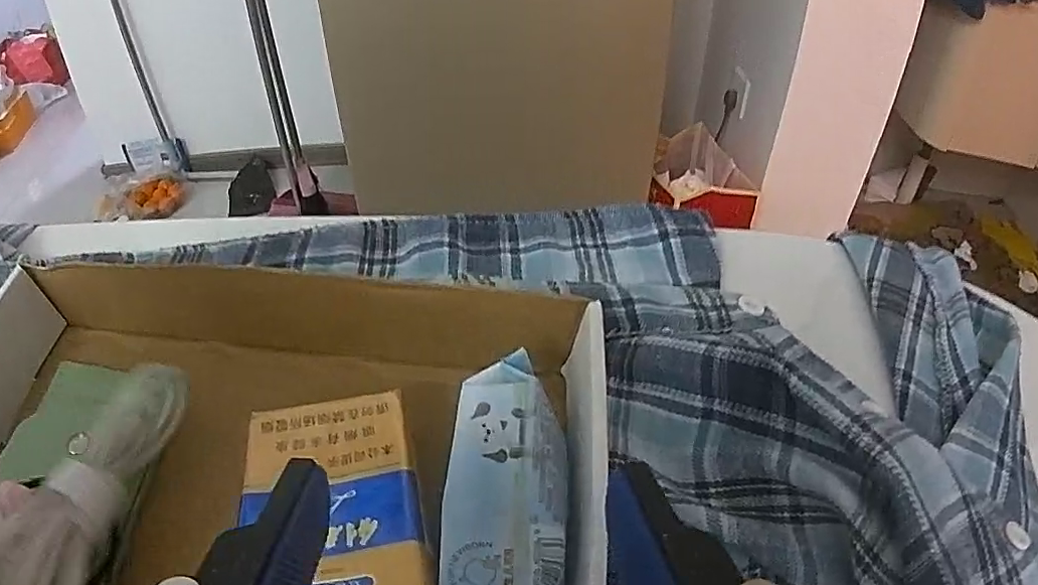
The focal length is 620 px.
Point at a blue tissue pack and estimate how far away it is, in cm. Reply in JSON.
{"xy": [505, 497], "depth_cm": 15.3}
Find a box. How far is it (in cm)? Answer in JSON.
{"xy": [260, 338], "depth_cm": 23.1}
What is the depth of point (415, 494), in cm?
16.7
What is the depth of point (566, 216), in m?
0.293
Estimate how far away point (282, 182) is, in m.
1.583
